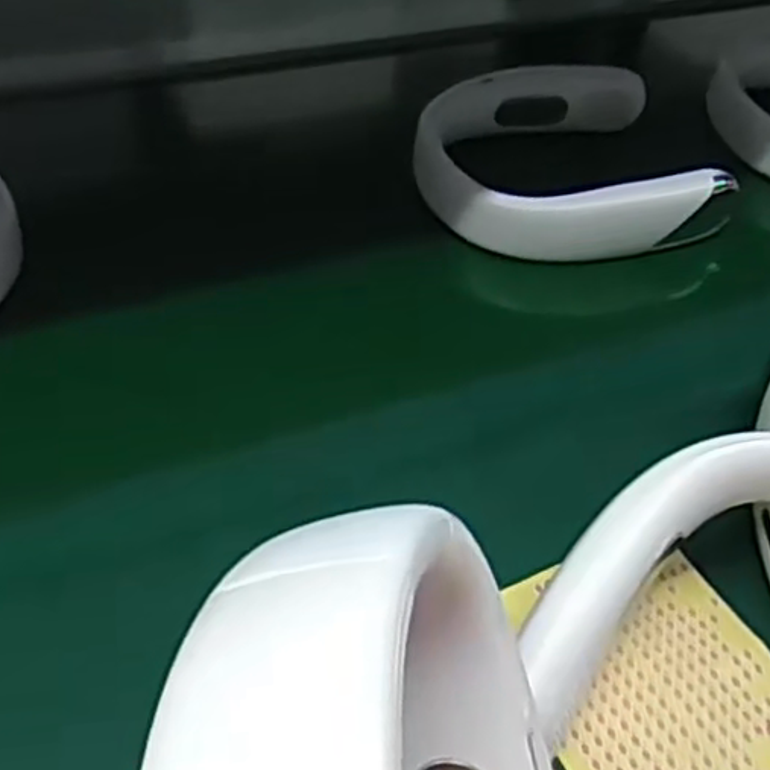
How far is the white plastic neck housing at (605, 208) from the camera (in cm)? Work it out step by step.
Edge pixels: (415, 182), (737, 182)
Actual size ≈ 23.2 cm
Apparent size = 737 - 415 = 322 px
Focal length ≈ 980 px
Distance = focal length × actual size / apparent size = 980 × 23.2 / 322 = 70.6 cm
